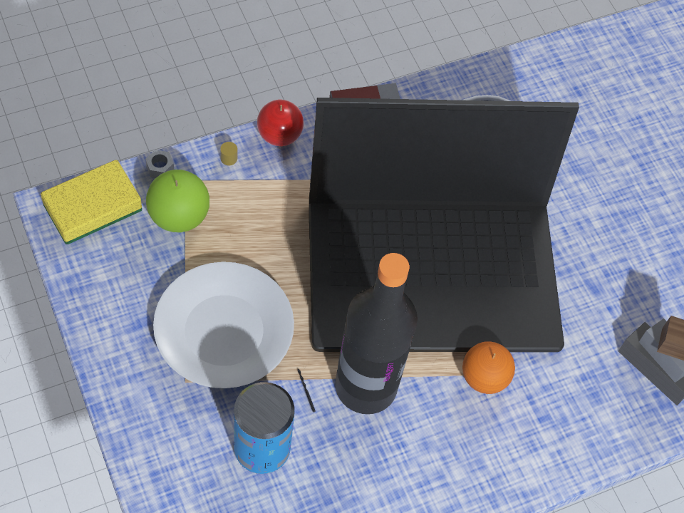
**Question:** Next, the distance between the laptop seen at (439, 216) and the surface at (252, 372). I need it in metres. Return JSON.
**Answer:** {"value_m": 0.33}

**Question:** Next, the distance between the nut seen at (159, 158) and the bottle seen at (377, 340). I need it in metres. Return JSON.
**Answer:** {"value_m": 0.47}

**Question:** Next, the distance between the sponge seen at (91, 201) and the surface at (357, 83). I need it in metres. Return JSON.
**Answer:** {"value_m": 1.05}

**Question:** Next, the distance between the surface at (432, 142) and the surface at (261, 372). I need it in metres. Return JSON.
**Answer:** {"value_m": 0.35}

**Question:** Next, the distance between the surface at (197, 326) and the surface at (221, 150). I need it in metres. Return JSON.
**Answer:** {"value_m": 0.25}

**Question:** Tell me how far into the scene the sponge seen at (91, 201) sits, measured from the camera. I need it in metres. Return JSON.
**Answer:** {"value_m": 1.57}

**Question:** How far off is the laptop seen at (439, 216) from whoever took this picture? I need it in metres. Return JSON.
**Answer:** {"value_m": 1.62}

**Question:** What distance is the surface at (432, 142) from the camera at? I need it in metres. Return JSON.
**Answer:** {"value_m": 1.53}

